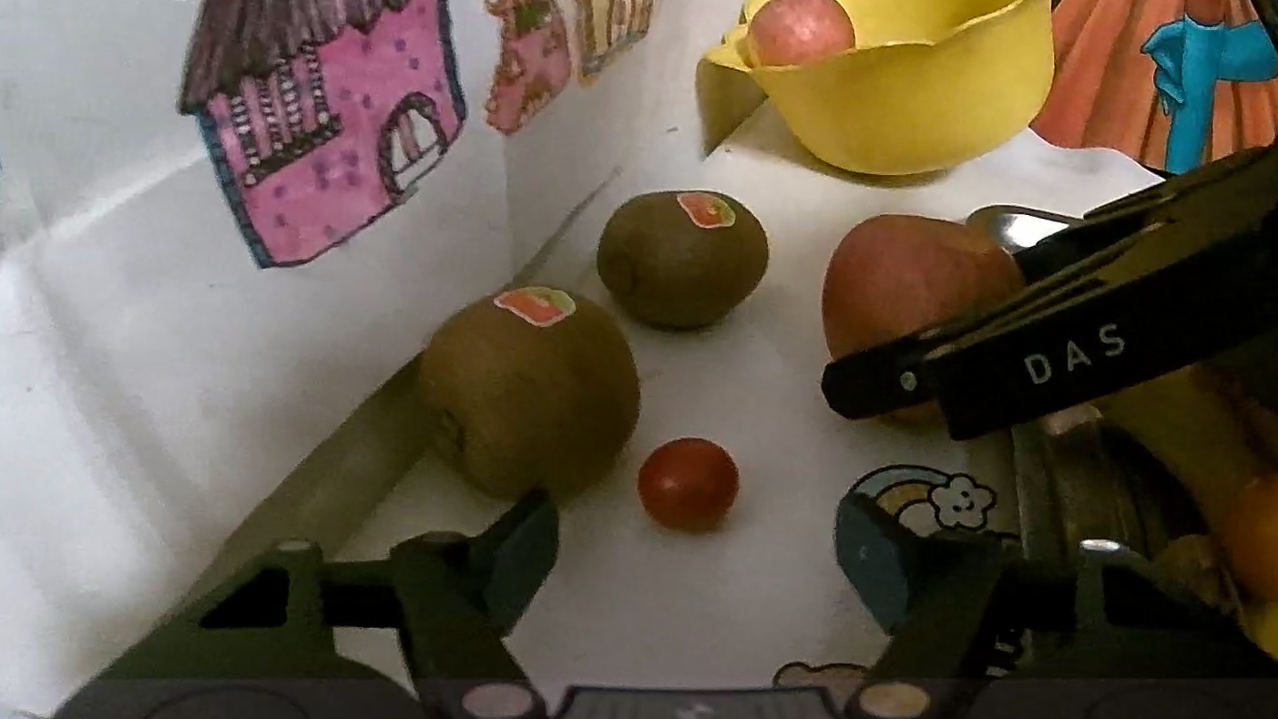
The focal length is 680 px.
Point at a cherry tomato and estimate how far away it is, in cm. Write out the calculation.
Pixel: (688, 480)
Edges: (638, 484), (738, 484)
Apparent size = 738 − 638 = 100 px
Real size ≈ 2.6 cm
Distance from the camera = focal length × real size ÷ apparent size = 680 × 2.6 ÷ 100 = 17.7 cm
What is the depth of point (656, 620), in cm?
15.2
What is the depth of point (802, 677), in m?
0.14
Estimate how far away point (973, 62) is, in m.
0.28
